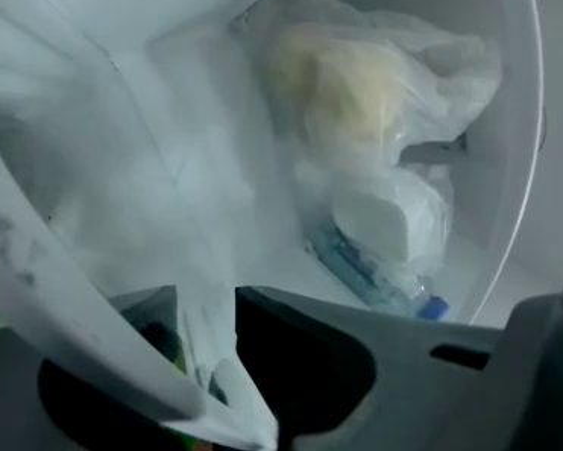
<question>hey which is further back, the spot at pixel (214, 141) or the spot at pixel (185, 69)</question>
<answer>the spot at pixel (214, 141)</answer>
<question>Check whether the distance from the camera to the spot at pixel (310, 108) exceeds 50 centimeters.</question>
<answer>no</answer>
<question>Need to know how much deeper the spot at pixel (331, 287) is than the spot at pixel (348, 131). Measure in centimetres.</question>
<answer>17.2 centimeters</answer>
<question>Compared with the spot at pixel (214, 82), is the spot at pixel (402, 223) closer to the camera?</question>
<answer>yes</answer>
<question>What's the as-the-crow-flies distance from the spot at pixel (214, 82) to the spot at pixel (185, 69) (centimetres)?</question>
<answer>4.1 centimeters</answer>
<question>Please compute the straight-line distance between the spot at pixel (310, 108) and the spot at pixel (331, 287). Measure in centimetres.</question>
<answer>26.8 centimeters</answer>
